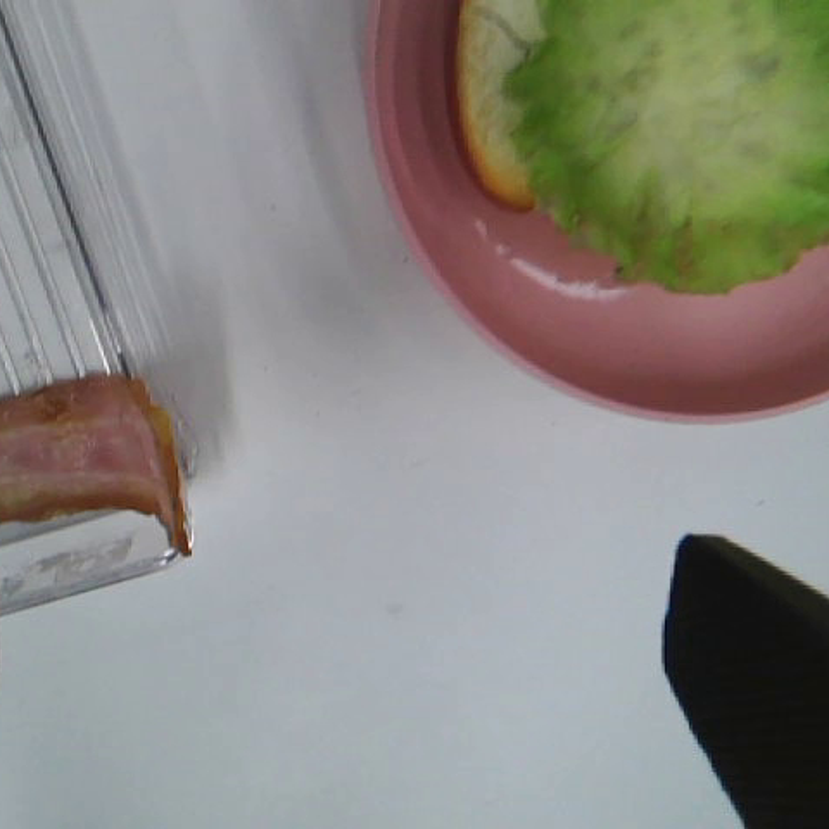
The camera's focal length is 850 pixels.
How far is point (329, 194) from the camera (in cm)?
28.1
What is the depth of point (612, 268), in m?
0.28
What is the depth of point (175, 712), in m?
0.30
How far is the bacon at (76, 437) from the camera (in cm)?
28.1
